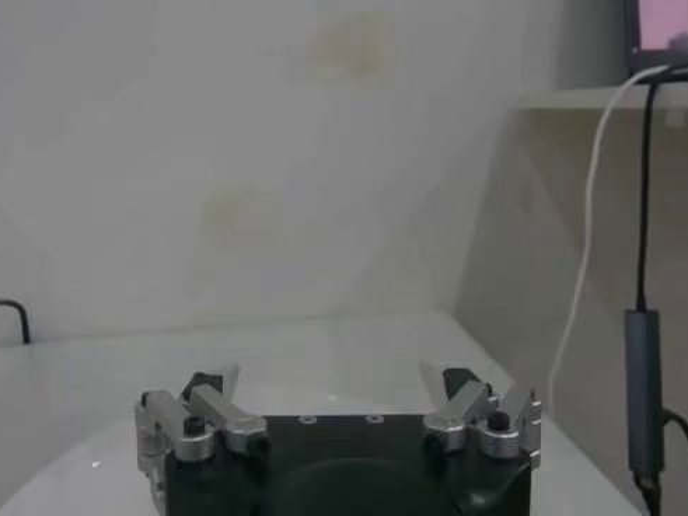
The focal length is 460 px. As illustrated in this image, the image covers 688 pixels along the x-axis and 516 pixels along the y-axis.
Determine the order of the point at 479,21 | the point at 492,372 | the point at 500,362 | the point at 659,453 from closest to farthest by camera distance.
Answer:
the point at 659,453 → the point at 492,372 → the point at 479,21 → the point at 500,362

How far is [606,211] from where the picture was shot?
618mm

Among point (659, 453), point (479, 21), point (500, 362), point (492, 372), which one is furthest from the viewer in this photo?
point (500, 362)

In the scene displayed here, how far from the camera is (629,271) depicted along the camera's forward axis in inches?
25.34

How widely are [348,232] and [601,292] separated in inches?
14.29

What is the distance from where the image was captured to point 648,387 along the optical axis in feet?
1.185

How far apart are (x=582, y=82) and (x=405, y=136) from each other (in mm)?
223

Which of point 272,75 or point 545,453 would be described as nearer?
point 545,453

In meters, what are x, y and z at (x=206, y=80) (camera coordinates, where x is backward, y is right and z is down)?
(-0.497, -0.151, -0.194)

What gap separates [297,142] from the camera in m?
0.533

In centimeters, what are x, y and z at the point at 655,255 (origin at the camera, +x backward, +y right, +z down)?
(-64.3, 41.3, -0.3)

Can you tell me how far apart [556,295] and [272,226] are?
0.395 metres

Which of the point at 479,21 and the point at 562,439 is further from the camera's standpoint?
the point at 479,21

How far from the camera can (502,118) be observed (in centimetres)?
57.0

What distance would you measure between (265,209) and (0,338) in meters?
0.359

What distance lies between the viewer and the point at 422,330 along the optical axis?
566 mm

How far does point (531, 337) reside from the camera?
0.658 meters

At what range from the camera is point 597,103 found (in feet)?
1.430

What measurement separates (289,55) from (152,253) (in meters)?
0.275

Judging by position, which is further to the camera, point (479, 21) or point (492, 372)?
point (479, 21)

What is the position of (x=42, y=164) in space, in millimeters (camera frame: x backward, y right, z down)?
(-486, -334, -104)

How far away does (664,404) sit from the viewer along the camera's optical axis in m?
0.717

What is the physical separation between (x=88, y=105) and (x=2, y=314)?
27.1 centimetres
